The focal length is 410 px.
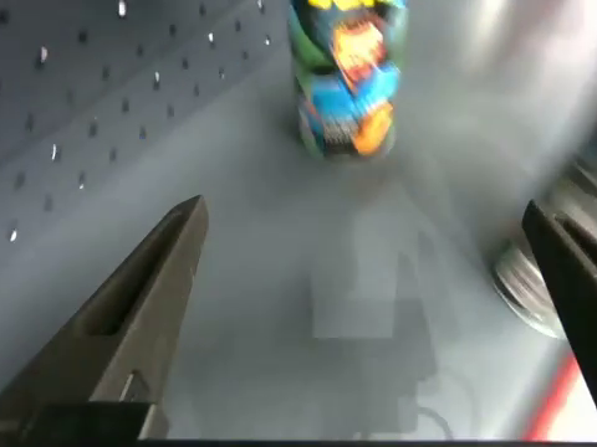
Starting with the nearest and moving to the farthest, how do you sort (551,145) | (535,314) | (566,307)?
1. (566,307)
2. (535,314)
3. (551,145)

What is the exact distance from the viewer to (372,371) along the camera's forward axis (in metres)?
0.208

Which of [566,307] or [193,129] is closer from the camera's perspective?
[566,307]

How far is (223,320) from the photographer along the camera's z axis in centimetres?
23.6

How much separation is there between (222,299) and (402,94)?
200mm

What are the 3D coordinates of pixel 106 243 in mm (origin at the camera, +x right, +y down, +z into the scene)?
(-124, 14, 277)

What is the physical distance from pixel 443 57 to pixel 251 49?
0.516 ft

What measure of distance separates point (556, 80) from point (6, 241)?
40.7cm

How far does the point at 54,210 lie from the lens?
0.298m

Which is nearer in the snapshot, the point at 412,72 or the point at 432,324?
the point at 432,324

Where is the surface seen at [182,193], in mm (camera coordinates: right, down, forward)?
(-79, -21, 289)

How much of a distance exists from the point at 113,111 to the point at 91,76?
0.088 feet

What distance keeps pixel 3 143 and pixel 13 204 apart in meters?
0.041

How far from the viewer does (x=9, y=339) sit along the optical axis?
25.2cm

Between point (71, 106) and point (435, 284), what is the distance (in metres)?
0.255

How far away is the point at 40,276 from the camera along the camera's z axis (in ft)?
0.891

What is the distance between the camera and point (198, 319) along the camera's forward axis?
0.239 m

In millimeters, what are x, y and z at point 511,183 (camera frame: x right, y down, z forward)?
(139, -26, 251)

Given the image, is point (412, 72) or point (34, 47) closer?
point (34, 47)

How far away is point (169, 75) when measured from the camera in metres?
0.312

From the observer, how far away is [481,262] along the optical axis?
227mm

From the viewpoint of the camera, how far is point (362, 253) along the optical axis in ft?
0.799

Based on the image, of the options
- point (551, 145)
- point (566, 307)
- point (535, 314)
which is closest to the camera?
point (566, 307)
